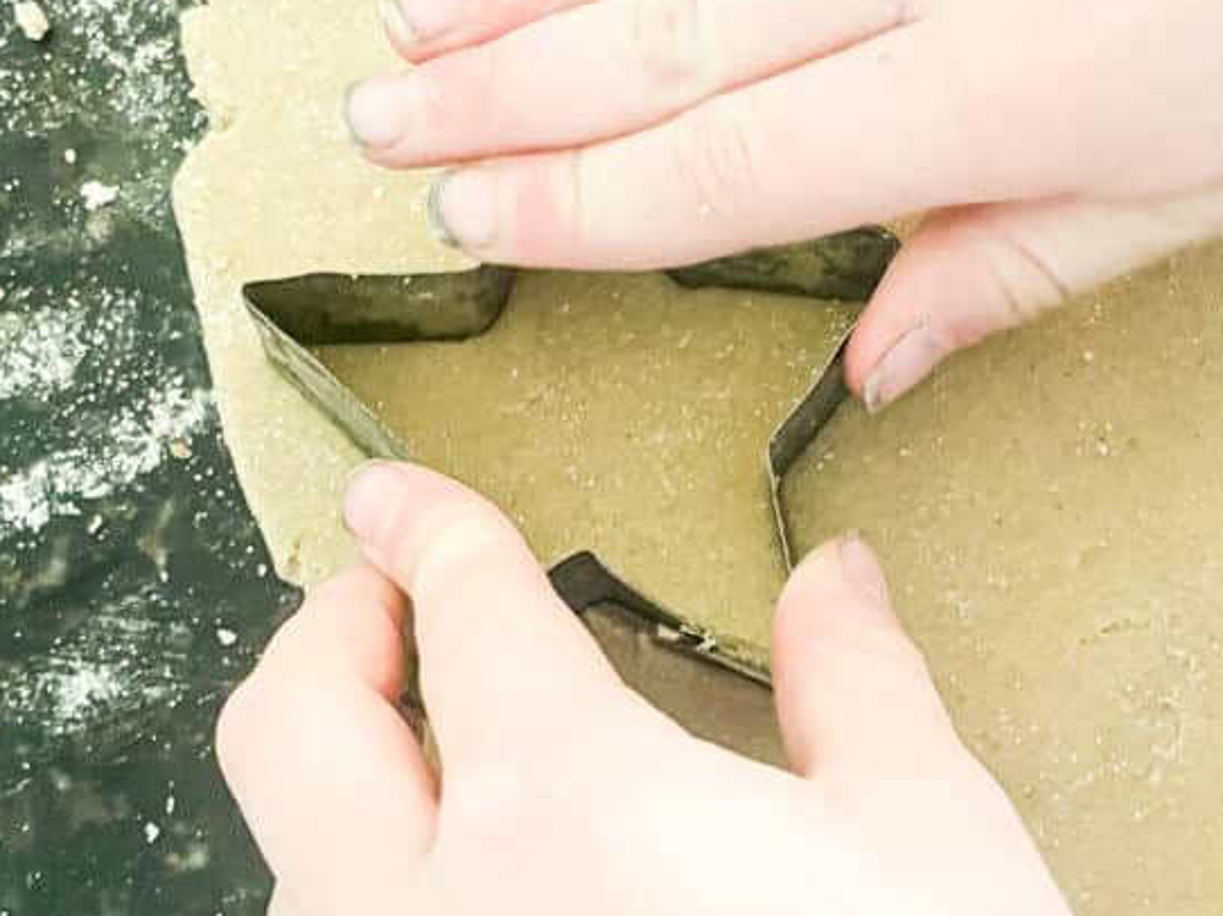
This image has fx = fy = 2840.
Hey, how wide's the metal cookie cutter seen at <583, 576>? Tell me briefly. Just about 7 centimeters.
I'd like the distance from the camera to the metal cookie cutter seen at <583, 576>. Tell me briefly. It's about 34 centimeters away.
